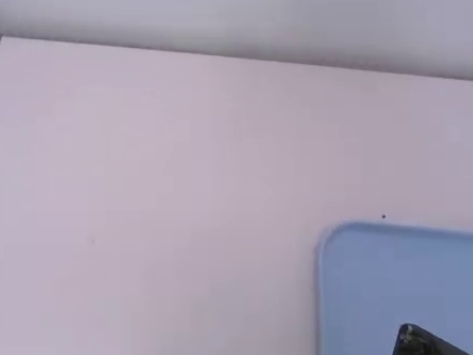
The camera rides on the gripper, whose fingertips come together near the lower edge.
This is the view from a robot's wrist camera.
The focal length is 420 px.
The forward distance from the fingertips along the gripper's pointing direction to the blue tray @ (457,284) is 206 millimetres.
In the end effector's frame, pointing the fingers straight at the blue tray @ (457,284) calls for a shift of 216 millimetres to the right and 139 millimetres down.
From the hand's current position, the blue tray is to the right.
